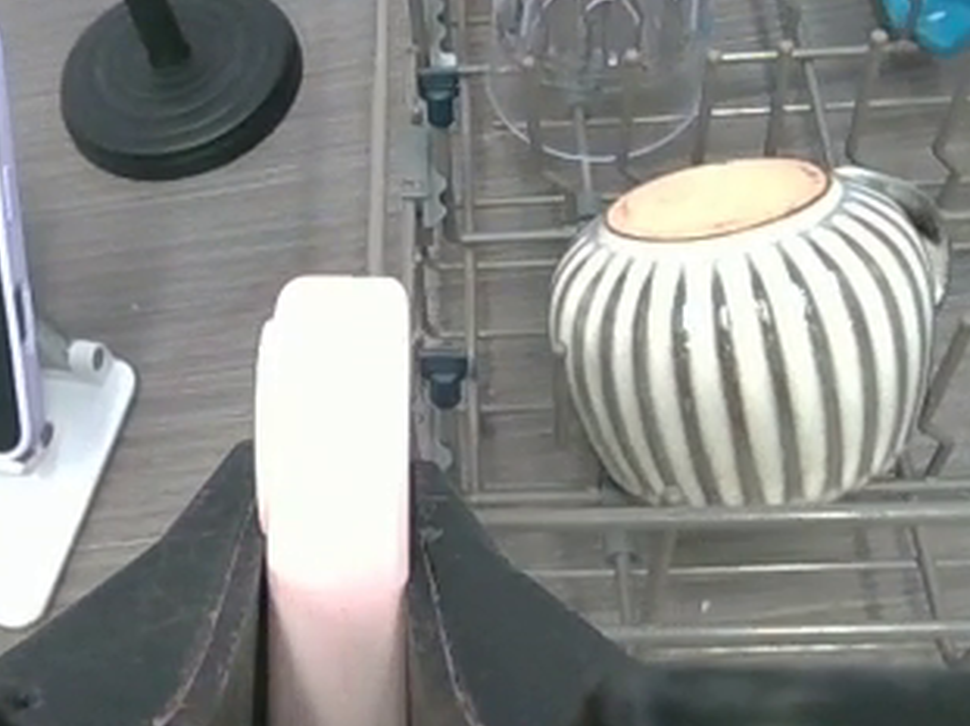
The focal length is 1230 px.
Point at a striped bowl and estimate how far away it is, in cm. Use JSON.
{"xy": [743, 306], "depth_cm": 29.3}
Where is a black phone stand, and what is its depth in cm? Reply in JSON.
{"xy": [182, 79], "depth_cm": 53.8}
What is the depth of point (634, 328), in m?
0.31
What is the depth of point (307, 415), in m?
0.11
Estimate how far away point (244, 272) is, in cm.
49.8
